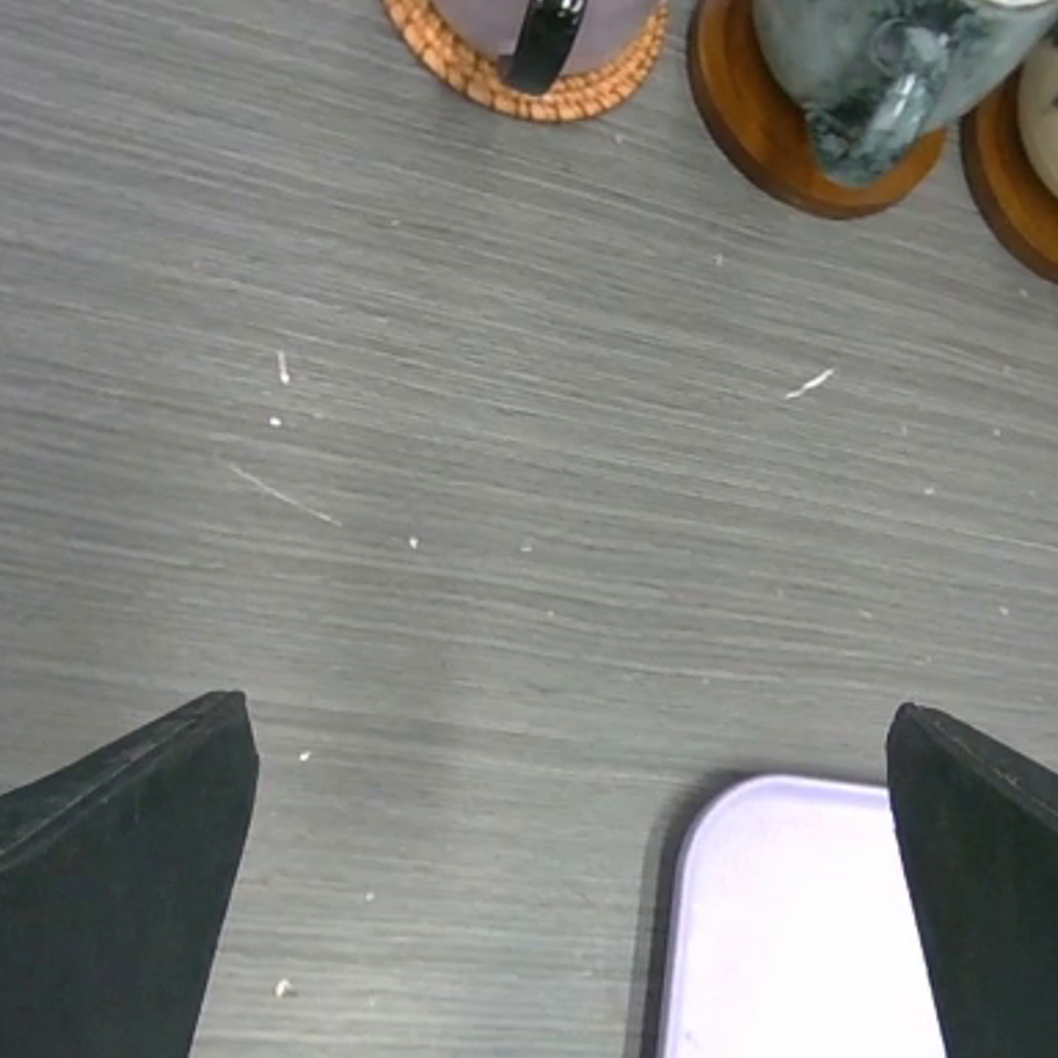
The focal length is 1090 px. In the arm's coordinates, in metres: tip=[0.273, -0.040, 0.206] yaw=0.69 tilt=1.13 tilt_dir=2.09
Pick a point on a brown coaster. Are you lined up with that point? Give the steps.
Brown coaster: pixel (753, 119)
Going straight down, the gripper lands at: (363, 780)
Gap right in the image ≈ 0.124 m
Gap up in the image ≈ 0.238 m
Image right, in the arm's axes = (cos(yaw), sin(yaw)) = (cos(0.69), sin(0.69)) = (0.771, 0.637)
Image up, in the arm's axes = (-sin(yaw), cos(yaw)) = (-0.637, 0.771)
Move = gap right × image right + gap up × image up = 0.124 × (0.771, 0.637) + 0.238 × (-0.637, 0.771) = (-0.056, 0.262) m
Goal = tip + move = (0.273, -0.040) + (-0.056, 0.262) = (0.217, 0.222) m
Distance to move = √((-0.056)² + 0.262²) = 0.268 m
Lined up (within 0.02 m)? 0.268 ≥ 0.02, so no
